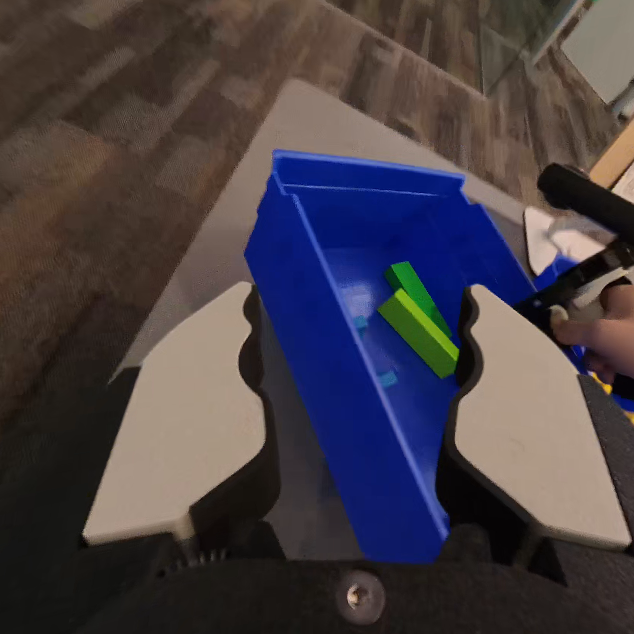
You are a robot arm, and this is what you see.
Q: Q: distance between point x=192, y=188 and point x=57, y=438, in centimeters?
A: 82 centimeters
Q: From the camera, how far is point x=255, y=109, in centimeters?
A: 170 centimeters
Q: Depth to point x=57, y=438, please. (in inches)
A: 37 inches
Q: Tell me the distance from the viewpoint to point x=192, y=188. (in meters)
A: 1.38 meters
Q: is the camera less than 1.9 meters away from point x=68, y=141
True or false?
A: True
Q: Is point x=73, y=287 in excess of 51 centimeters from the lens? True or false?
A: True
